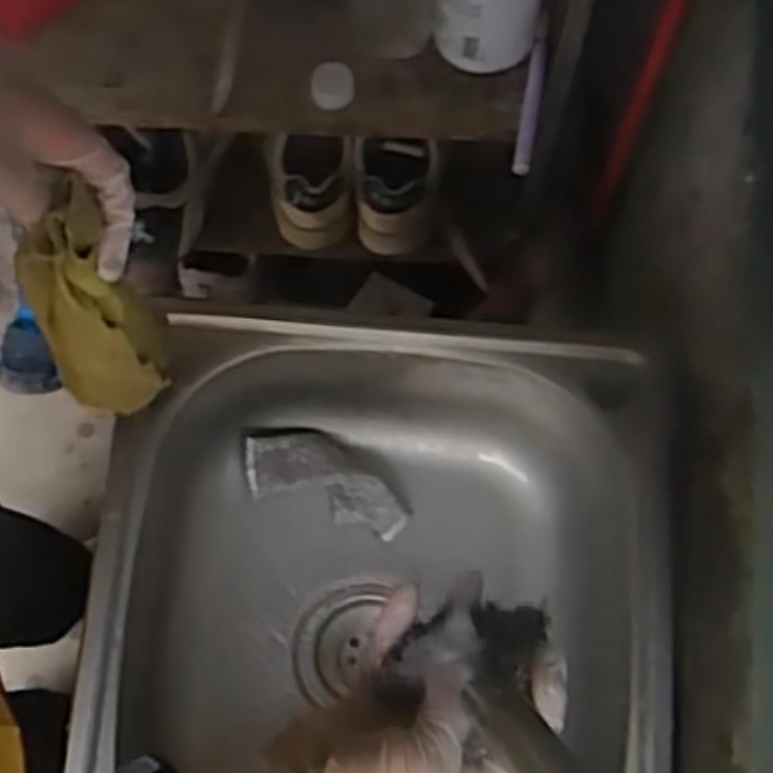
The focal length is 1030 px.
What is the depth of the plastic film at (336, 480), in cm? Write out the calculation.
Edge pixels: (242, 453), (410, 513)
Real size ≈ 13.7 cm
Size in pixels = √((410 - 242)² + (513 - 453)²) = 178 px
Distance from the camera = focal length · real size / size in pixels = 1030 · 13.7 / 178 = 79.3 cm
